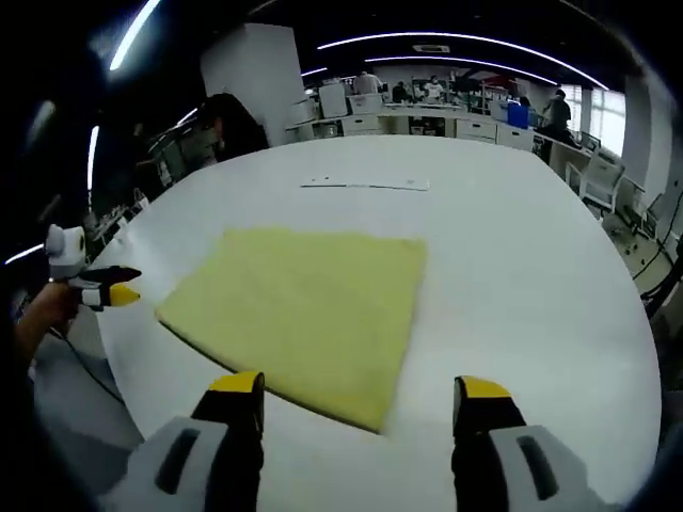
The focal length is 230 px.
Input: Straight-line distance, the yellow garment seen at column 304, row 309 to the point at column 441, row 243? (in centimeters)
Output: Around 19.4 centimeters.
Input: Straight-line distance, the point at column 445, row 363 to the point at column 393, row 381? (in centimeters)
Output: Around 4.8 centimeters.
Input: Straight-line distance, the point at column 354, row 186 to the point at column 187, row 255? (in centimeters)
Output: Around 38.7 centimeters.
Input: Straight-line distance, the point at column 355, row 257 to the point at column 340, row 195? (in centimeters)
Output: Around 20.3 centimeters.
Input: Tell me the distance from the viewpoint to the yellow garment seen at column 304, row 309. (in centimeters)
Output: Approximately 23.4 centimeters.
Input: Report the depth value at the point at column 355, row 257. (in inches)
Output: The depth is 11.1 inches.
